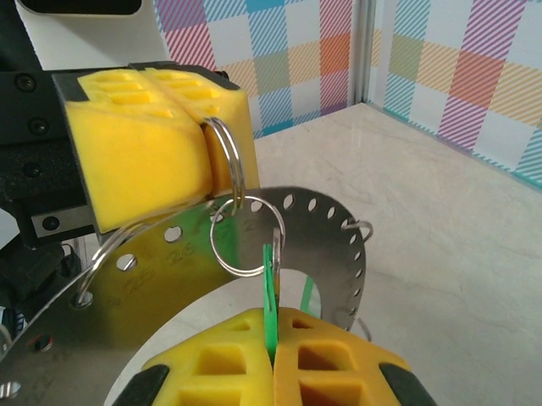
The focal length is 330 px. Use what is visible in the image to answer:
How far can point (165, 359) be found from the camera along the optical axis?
6.6cm

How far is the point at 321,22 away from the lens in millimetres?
753

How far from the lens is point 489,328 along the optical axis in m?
0.39

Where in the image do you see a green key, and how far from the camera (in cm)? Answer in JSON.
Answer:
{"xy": [269, 292], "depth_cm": 7.6}

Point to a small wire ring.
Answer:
(213, 241)

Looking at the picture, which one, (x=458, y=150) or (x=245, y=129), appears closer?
(x=245, y=129)

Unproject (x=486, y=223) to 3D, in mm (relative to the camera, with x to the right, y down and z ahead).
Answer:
(338, 30, 508)

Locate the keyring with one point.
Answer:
(279, 216)

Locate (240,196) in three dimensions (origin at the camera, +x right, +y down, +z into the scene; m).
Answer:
(-0.006, -0.002, 0.079)

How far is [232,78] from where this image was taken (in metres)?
0.73

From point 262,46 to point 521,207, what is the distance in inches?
22.70

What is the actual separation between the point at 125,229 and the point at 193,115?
0.111 ft

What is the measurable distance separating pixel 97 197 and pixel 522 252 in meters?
0.55

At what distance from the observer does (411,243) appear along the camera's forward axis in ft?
1.62

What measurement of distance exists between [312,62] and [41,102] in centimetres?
77.1

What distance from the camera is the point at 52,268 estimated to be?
0.40m

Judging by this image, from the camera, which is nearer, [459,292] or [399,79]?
[459,292]

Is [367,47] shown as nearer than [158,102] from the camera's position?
No

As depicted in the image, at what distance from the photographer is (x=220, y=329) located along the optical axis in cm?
7.9

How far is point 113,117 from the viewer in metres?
0.08
